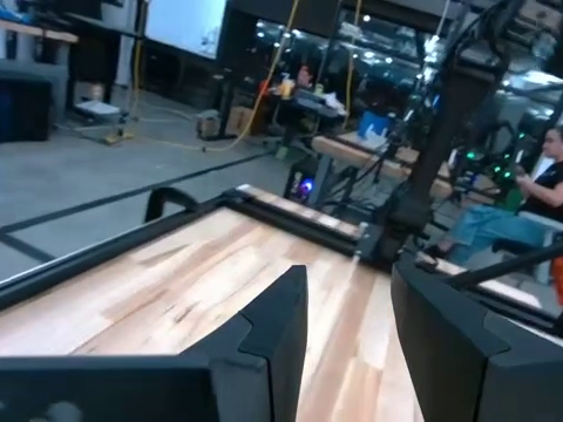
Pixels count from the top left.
is the spot at (533, 341) behind the spot at (115, 114) depth-wise No
What is the distance between the spot at (494, 299) and the spot at (297, 111), measured point to point, in metres? No need to be exact. About 4.2 meters
distance from camera to the spot at (297, 111), in metres? No need to be exact. About 4.7 meters
How far does the spot at (102, 208) lie from the point of view of this shot, in metres? No need to be exact. About 2.5 meters
What distance separates the spot at (79, 126) from the camera, in metres? No need to be exact. About 3.8 meters
Determine the distance from the spot at (102, 208) to the spot at (533, 341). (in metres) No need to be exact. About 2.7 meters
